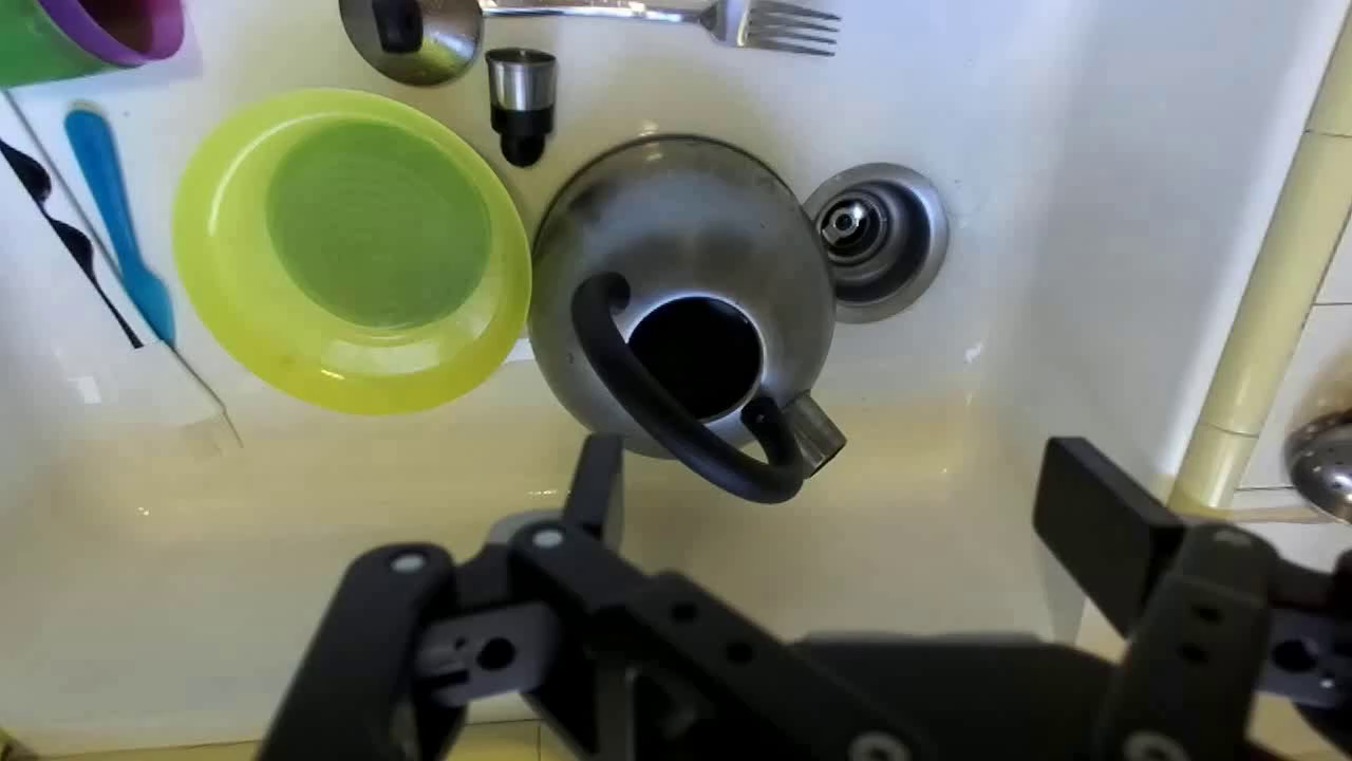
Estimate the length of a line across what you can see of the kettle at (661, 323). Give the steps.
True size ≈ 17.4 cm
Edges: (530, 333), (834, 310)
Size in the image = √((834 - 530)² + (333 - 310)²) = 305 px
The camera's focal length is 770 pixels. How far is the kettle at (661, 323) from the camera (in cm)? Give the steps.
Distance = focal length × true size / size in the image = 770 × 17.4 / 305 = 43.9 cm
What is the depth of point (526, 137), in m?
0.448
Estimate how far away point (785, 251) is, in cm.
42.2
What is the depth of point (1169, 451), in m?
0.435
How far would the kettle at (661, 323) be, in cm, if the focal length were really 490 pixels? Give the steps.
Distance = focal length × true size / size in the image = 490 × 17.4 / 305 = 28.0 cm
